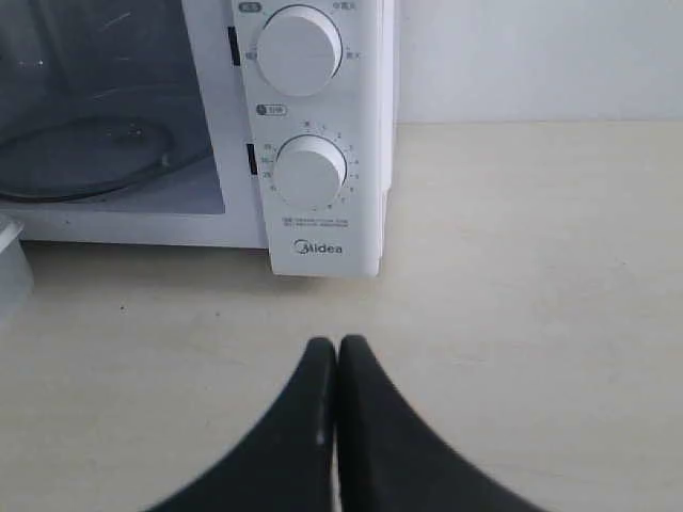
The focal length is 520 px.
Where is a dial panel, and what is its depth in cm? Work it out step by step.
Location: (308, 171)
Endpoints: (293, 209), (324, 139)
Apparent size = sqrt((324 - 293)^2 + (209 - 139)^2) = 77 px
Real size: about 5.2 cm
Distance from the camera = focal length * real size / apparent size = 520 * 5.2 / 77 = 35.1 cm
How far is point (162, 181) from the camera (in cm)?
46.8
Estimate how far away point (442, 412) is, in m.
0.320
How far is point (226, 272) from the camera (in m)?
0.444
